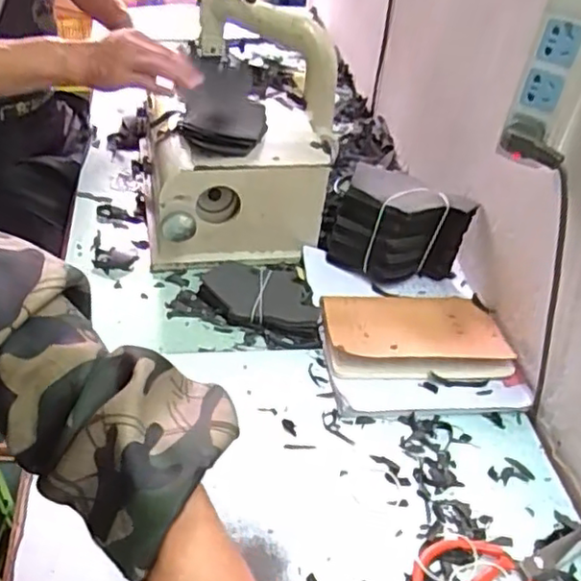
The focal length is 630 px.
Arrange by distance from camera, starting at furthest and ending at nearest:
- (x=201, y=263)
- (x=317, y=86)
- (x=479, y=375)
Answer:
(x=317, y=86), (x=201, y=263), (x=479, y=375)

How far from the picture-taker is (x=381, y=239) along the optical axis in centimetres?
82.8

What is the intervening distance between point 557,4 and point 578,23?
0.026 m

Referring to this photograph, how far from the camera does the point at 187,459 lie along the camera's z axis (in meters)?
0.287

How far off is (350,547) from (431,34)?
85.4cm

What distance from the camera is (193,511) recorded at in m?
0.290

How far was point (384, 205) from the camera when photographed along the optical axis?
819mm

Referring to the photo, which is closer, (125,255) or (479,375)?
(479,375)

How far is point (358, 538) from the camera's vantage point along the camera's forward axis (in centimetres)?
57.1

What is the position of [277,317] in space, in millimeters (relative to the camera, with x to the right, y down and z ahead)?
(-21, 37, 779)

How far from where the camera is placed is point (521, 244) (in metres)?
0.778

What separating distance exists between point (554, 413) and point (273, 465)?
301 mm

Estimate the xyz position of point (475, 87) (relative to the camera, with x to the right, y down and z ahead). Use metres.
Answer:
(0.267, -0.293, 1.033)

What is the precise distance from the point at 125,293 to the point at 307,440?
322mm

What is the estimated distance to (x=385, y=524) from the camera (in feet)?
1.927

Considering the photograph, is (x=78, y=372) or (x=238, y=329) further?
(x=238, y=329)

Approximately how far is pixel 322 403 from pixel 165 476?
426 millimetres

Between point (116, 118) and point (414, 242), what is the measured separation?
1.910ft

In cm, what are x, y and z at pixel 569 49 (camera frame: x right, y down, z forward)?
(23.7, -20.4, 61.9)

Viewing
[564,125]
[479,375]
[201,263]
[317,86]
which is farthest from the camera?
[317,86]

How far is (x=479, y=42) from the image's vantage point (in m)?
1.025

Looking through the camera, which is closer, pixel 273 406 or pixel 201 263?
pixel 273 406

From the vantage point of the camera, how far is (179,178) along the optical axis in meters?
0.787
